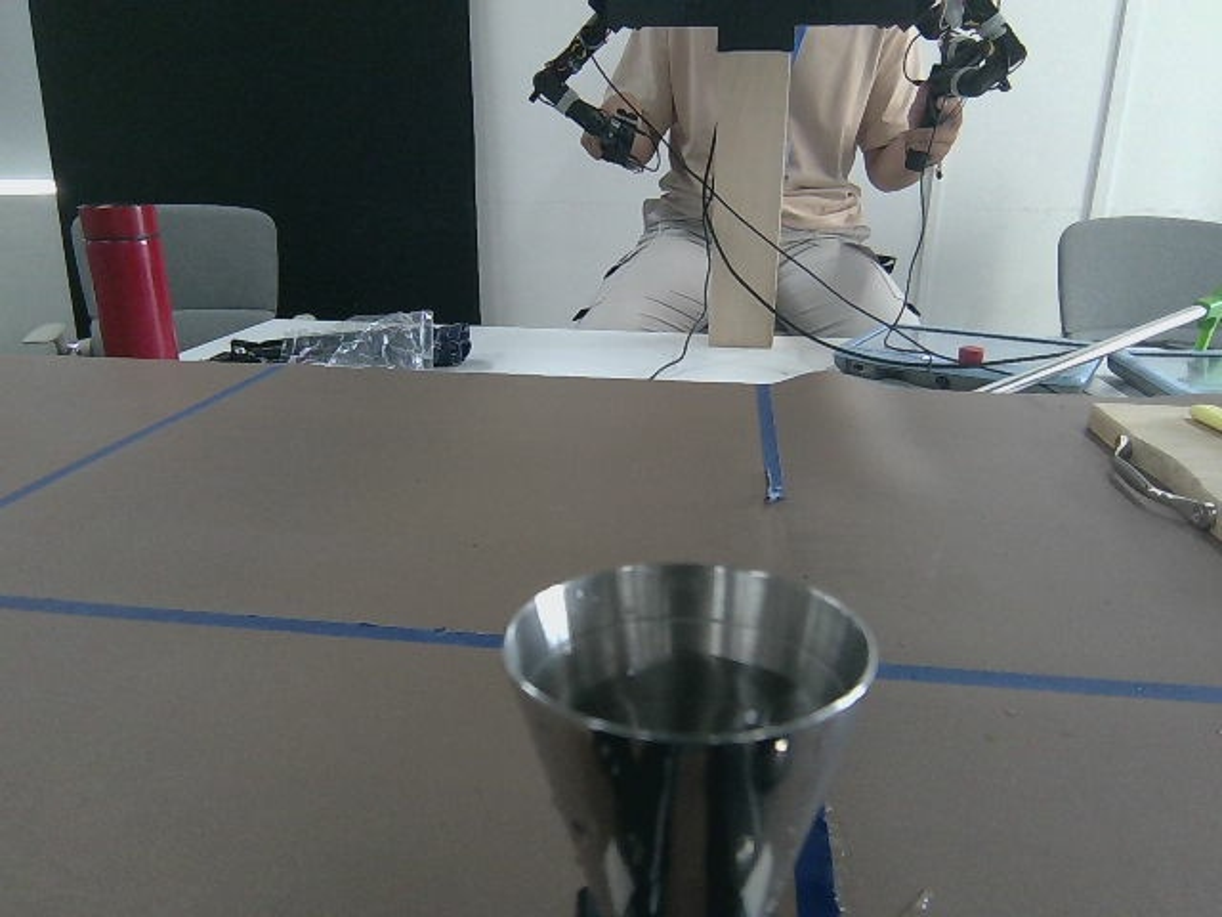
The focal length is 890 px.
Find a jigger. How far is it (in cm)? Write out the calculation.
Pixel: (642, 753)
Opposite edges: (533, 740), (844, 740)
Size in pixels = 844 - 533 = 311 px
Physical size ≈ 6.2 cm
Distance from the camera = focal length · physical size / size in pixels = 890 · 6.2 / 311 = 17.7 cm
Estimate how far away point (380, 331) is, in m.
1.026
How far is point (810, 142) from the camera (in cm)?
164.8
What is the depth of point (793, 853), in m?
0.182
